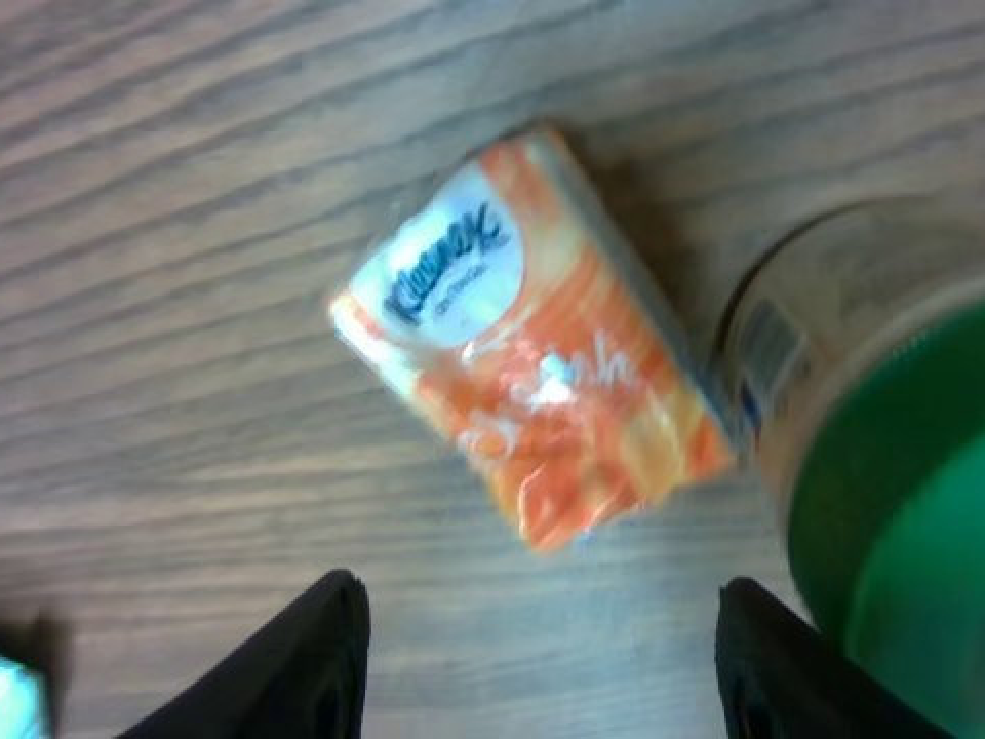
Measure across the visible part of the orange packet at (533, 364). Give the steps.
Actual size ≈ 7.3 cm
Endpoints: (429, 202), (627, 509)
Apparent size = √((627 − 429)² + (509 − 202)²) = 365 px
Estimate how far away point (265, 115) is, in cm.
13.7
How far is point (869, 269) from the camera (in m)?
0.105
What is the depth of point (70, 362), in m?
0.161
